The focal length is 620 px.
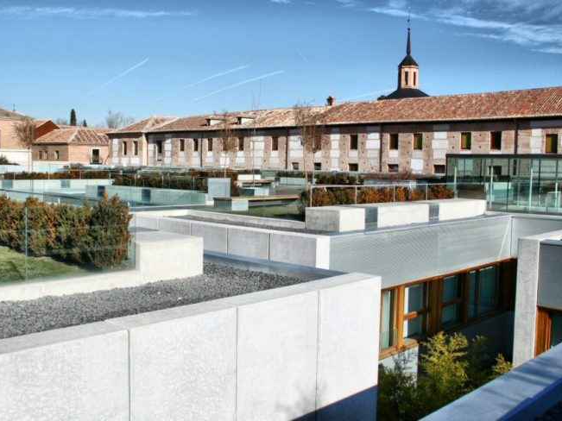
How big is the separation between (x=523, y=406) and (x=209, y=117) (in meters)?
46.7

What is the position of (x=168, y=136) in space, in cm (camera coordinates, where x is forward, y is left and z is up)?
(5245, 949, 624)

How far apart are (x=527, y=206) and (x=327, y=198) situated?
7.85 meters

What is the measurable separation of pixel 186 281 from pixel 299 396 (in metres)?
2.41

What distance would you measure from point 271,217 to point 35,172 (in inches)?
738

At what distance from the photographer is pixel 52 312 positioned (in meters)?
6.70

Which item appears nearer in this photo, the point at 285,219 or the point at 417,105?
the point at 285,219

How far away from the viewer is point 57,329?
5.61m

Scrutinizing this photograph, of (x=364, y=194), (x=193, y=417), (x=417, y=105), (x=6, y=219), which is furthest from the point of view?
(x=417, y=105)

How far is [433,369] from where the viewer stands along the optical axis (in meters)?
10.7

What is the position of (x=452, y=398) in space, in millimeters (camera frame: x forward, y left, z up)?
(9885, -2744, -2999)

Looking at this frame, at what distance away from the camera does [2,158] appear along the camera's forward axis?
45006 mm

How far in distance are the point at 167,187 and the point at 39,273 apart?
55.3 feet

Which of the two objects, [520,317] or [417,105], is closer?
[520,317]

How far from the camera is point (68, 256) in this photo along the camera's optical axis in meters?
7.80

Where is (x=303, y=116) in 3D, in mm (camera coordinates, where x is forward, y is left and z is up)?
(38275, -1387, 5840)

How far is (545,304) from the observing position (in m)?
12.9

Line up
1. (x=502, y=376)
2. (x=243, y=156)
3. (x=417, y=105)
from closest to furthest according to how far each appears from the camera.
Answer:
(x=502, y=376) < (x=417, y=105) < (x=243, y=156)

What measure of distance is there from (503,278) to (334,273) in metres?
11.2

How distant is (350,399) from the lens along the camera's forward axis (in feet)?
25.4

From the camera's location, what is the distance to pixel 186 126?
167 feet

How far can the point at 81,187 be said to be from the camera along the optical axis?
2667 cm

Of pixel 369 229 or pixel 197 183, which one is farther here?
pixel 197 183
